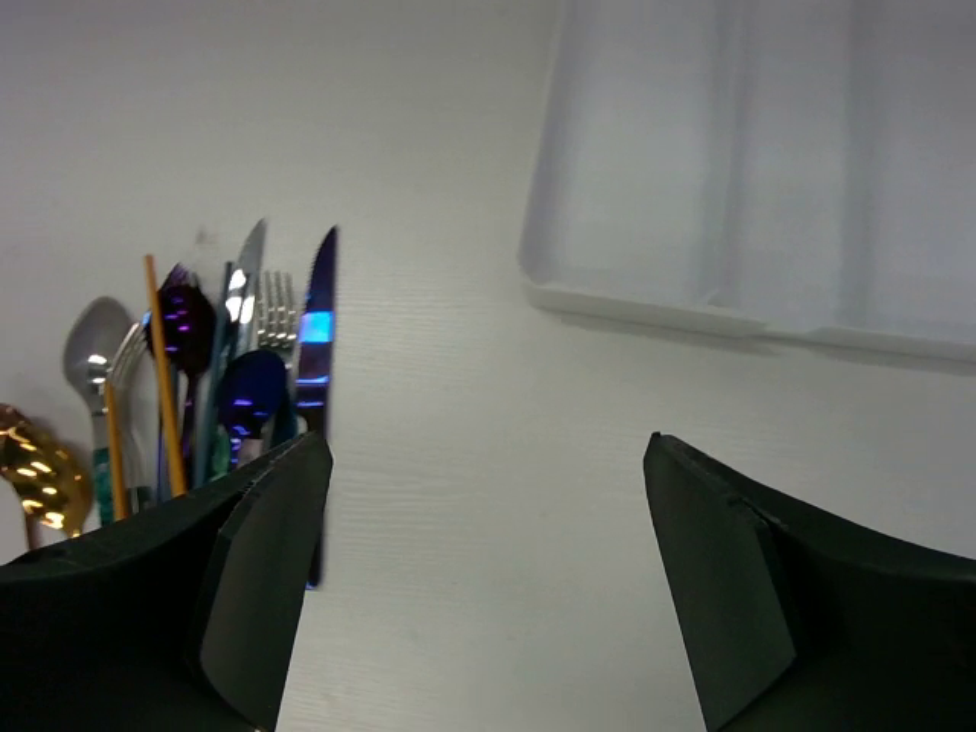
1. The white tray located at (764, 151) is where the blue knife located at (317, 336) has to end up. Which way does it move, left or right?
Right.
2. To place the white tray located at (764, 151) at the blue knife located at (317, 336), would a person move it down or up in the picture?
Down.
